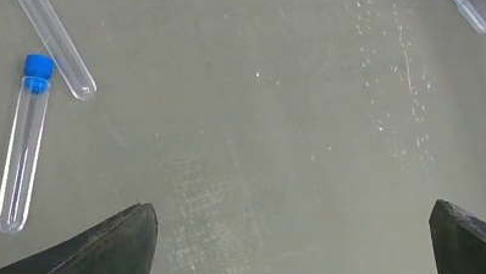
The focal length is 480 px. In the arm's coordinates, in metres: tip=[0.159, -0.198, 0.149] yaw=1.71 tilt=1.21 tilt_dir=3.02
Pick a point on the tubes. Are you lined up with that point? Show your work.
Tubes: pixel (44, 20)
Spot straight below the gripper: (155, 243)
Error right in the image ≈ -0.069 m
Error up in the image ≈ 0.114 m
Image right, in the arm's axes = (cos(yaw), sin(yaw)) = (cos(1.71), sin(1.71)) = (-0.139, 0.990)
Image up, in the arm's axes = (-sin(yaw), cos(yaw)) = (-0.990, -0.139)
Move = error right × image right + error up × image up = -0.069 × (-0.139, 0.990) + 0.114 × (-0.990, -0.139) = (-0.103, -0.084) m
Target = tip + move = (0.159, -0.198) + (-0.103, -0.084) = (0.056, -0.282) m
Length of the move = √((-0.103)² + (-0.084)²) = 0.133 m
Lined up (within 0.02 m)? 0.133 ≥ 0.02, so no
